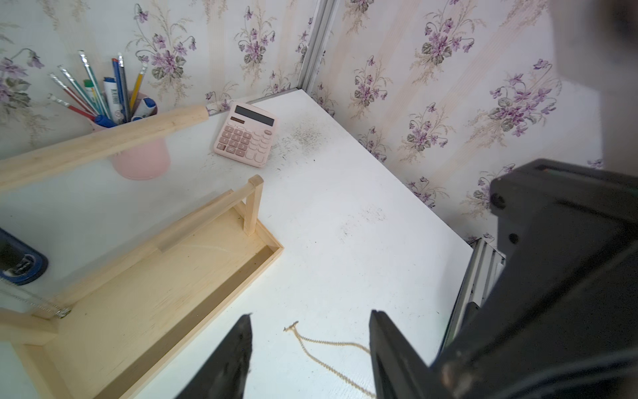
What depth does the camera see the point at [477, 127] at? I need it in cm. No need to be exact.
55
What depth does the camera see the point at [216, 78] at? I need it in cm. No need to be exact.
55
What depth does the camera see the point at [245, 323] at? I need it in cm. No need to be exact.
9
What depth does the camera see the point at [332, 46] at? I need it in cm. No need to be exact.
69
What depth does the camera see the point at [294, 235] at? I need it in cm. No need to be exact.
46
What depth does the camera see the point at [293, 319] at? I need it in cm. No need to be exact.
38
